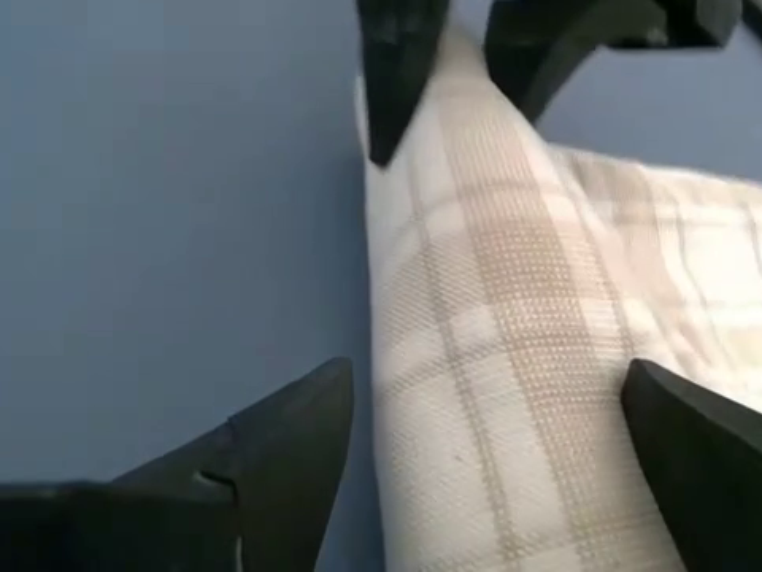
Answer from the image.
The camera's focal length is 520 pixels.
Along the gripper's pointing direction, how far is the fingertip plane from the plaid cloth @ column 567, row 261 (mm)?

18 millimeters

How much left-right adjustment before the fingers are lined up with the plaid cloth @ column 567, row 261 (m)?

0.018 meters to the right

